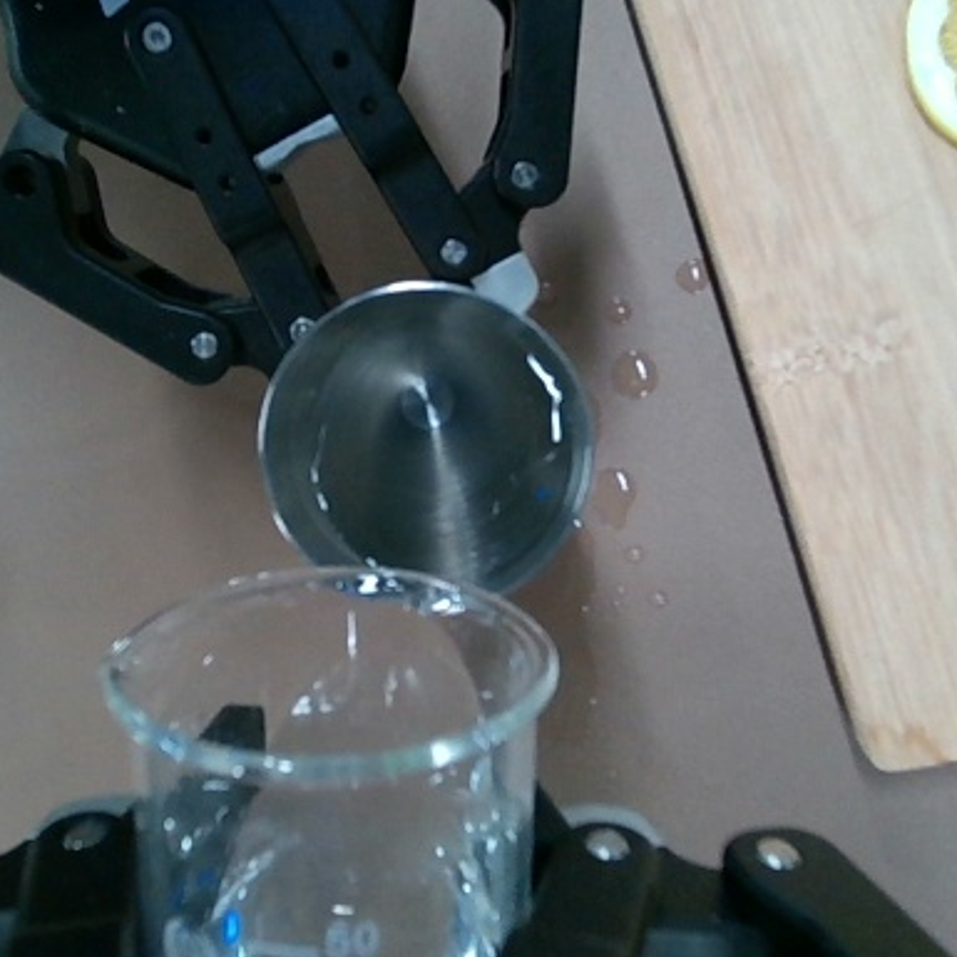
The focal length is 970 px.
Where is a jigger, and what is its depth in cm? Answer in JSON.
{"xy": [426, 433], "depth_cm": 15.0}
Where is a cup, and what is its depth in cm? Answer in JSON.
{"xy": [326, 719], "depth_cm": 15.4}
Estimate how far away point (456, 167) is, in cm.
27.3
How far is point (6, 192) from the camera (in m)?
0.174
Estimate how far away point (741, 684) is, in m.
0.234
